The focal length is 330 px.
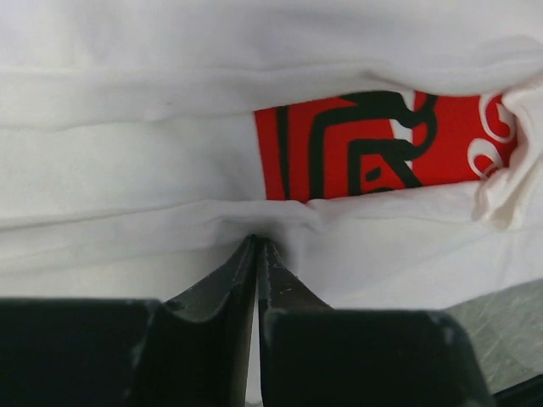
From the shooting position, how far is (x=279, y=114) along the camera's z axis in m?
0.134

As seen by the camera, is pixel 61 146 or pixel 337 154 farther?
pixel 337 154

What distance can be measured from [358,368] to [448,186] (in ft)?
0.572

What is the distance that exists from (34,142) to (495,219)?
230 millimetres

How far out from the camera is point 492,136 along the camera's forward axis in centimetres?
17.6

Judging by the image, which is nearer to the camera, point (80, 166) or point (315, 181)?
point (80, 166)

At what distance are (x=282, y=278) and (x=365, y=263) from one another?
9.5 centimetres

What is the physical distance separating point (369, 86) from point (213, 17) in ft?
0.229

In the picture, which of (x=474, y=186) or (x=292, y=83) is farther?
(x=474, y=186)

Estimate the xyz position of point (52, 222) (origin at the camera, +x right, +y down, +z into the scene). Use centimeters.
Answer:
(-7.9, 0.6, 11.9)

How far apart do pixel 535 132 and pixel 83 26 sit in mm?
213

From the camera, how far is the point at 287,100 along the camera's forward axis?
0.131 metres

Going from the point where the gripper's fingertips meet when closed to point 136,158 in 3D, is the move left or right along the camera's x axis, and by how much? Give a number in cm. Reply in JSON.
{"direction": "left", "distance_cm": 4.3}

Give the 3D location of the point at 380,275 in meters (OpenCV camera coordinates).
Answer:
(0.062, 0.039, 0.185)

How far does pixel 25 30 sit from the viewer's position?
3.81 inches

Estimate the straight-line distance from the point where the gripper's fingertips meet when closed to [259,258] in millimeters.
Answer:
26

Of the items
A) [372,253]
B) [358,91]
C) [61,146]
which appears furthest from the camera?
[372,253]

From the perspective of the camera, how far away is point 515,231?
0.207m

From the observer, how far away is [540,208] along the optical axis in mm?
204

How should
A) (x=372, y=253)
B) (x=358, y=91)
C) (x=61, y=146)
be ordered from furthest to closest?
1. (x=372, y=253)
2. (x=358, y=91)
3. (x=61, y=146)

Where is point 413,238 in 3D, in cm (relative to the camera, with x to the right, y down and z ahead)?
(7.9, 1.8, 18.3)

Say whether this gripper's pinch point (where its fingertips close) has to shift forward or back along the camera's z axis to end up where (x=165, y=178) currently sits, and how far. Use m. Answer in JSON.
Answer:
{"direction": "back", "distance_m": 0.022}

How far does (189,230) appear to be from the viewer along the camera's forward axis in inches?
5.35

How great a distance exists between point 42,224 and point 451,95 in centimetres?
18.2

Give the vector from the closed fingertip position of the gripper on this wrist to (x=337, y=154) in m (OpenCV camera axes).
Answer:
(0.036, -0.041, 0.001)

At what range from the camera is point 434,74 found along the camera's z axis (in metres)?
0.147

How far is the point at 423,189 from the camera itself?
0.174 meters
